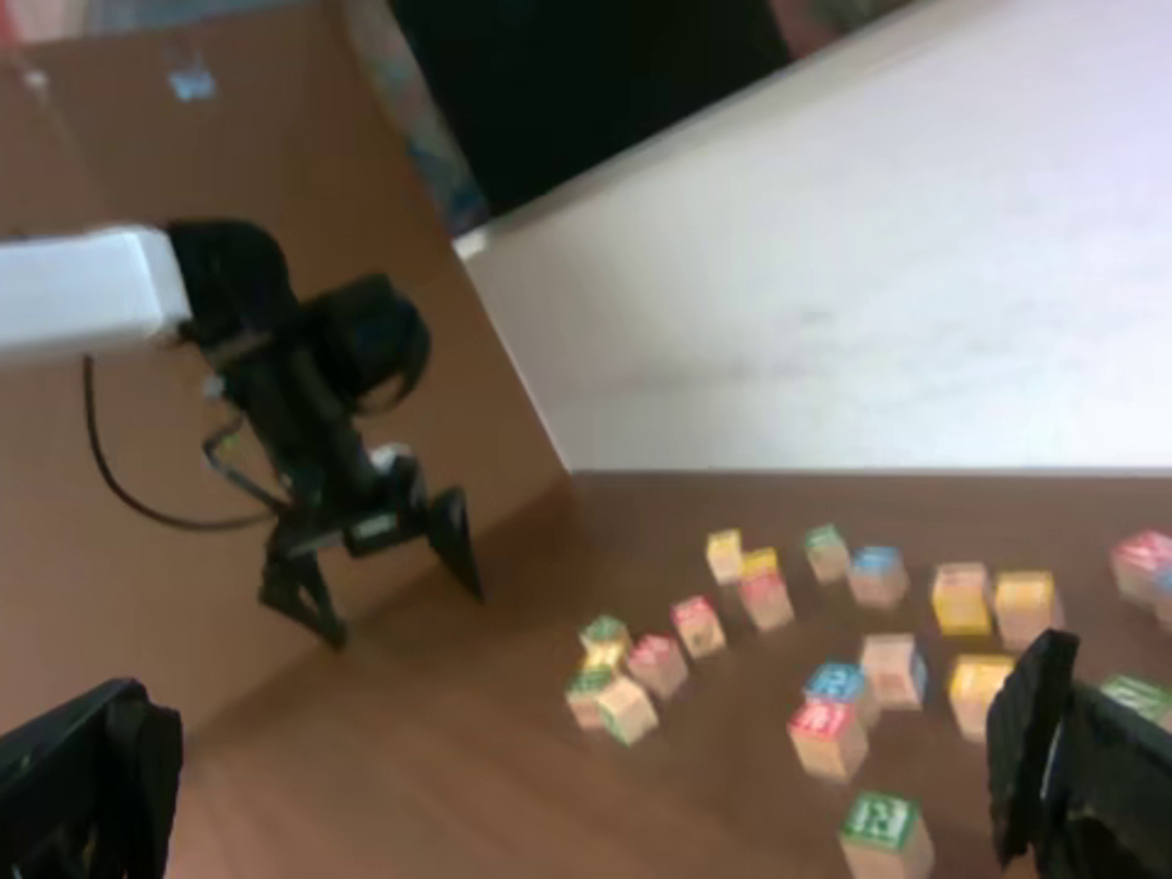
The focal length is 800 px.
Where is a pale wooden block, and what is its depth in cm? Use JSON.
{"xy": [885, 841], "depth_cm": 37.5}
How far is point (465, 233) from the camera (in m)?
1.159
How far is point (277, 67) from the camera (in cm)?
102.9
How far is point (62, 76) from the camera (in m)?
0.892
